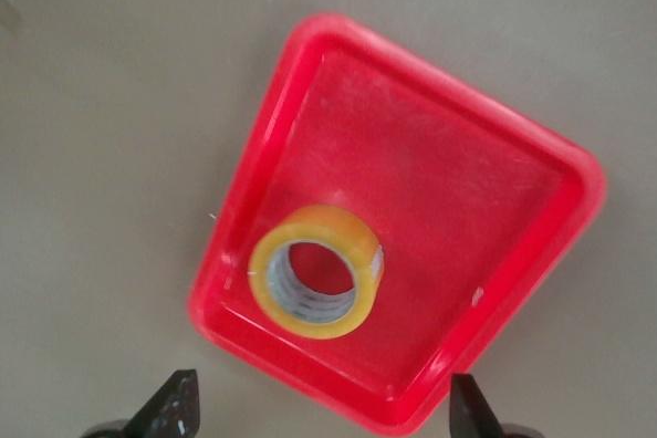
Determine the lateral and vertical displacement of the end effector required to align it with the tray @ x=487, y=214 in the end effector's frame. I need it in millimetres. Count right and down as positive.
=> [123, -48]
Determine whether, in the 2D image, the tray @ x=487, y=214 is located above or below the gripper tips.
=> Above
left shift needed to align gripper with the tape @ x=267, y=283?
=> Yes
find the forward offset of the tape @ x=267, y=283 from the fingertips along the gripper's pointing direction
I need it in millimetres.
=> 217
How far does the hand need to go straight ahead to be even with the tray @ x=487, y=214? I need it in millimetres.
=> 203
